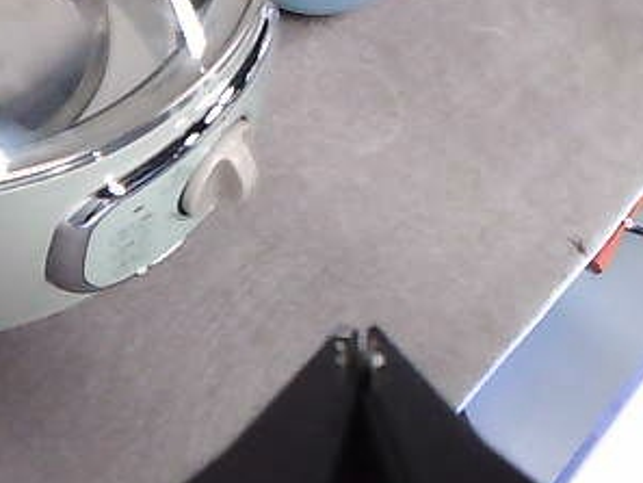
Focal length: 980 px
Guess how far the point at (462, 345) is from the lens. ~435 mm
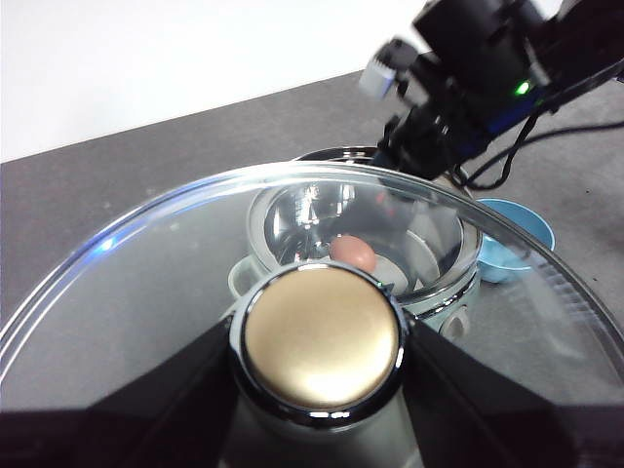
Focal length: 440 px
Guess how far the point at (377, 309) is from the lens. ~105 mm
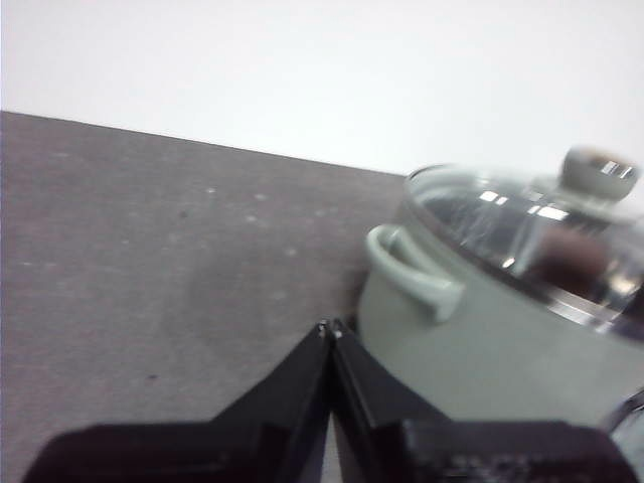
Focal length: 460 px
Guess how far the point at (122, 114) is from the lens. ~716 mm
